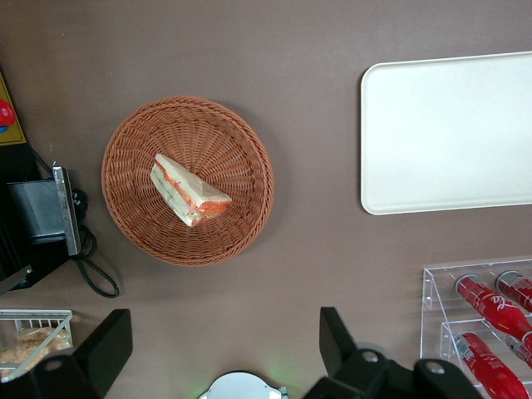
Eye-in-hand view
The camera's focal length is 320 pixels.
Q1. Find a cream tray. Give the pixel, then the depth in cm.
A1. (x=450, y=133), 57.1 centimetres

Q2. Point to the sandwich, then give the depth in cm.
A2. (x=188, y=191), 49.5 centimetres

Q3. How far does the round reddish-brown basket lie from the point of view of this shot (cm)? Just the number.
A3. 56.3

